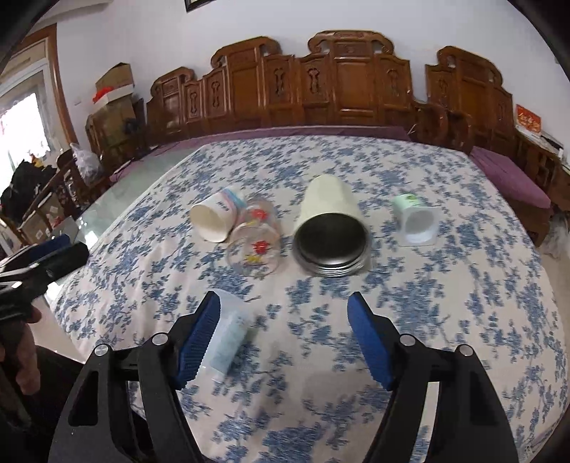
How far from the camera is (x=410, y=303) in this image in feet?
0.700

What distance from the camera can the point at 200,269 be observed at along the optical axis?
0.980 ft

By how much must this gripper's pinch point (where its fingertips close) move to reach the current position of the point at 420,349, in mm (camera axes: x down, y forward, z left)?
(6, -64, -52)

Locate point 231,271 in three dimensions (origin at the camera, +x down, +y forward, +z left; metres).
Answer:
(0.042, 0.290, 0.071)

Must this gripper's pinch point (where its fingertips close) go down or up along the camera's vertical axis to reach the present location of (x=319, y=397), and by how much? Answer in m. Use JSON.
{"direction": "down", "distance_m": 0.107}

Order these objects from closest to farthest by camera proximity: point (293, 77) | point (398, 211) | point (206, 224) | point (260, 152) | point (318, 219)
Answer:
point (318, 219)
point (398, 211)
point (206, 224)
point (260, 152)
point (293, 77)

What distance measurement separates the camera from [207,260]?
0.311m

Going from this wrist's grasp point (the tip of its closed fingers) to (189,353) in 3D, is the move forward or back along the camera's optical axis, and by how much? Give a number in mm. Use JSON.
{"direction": "back", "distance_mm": 58}

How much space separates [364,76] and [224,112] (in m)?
0.970

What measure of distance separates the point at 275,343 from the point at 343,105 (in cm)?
130.6

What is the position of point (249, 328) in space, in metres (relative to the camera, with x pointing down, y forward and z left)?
(0.096, 0.225, 0.037)

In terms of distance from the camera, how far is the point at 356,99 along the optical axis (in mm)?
1040

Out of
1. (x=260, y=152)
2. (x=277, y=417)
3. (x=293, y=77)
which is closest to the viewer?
(x=277, y=417)

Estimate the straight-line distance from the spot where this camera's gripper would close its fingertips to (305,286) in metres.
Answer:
0.131

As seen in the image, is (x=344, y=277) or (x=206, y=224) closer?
(x=344, y=277)

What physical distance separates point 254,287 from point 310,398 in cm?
14.8

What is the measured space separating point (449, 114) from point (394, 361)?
956 mm

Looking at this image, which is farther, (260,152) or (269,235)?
(260,152)

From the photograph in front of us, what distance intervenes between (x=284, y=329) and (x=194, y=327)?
154mm

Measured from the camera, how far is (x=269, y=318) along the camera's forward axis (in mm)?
232

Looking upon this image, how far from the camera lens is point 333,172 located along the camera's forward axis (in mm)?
461

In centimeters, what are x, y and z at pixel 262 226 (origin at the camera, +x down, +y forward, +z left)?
(-1.6, 25.9, 2.5)

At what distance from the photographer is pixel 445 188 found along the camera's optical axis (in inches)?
14.69

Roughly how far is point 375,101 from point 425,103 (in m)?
0.413

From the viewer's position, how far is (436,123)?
0.586 meters

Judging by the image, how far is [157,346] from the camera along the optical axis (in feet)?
0.220

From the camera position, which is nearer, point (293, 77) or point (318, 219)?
point (318, 219)
